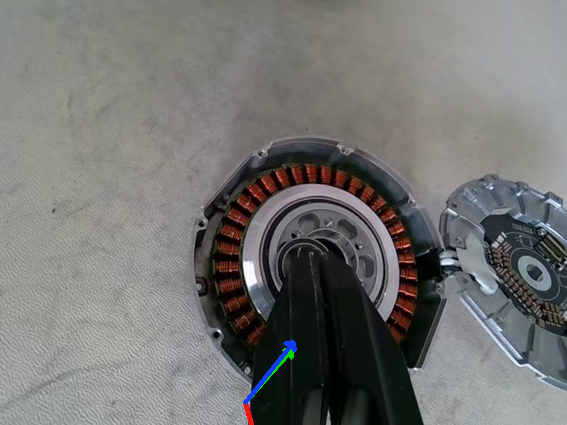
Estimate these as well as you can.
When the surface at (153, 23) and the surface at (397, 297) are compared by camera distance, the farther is the surface at (153, 23).
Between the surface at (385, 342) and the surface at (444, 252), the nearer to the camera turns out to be the surface at (385, 342).
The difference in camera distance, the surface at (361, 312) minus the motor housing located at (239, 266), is -3.8 centimetres.
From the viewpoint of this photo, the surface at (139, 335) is 11.1 centimetres away.
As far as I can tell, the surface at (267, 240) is 11.2 centimetres from the camera.
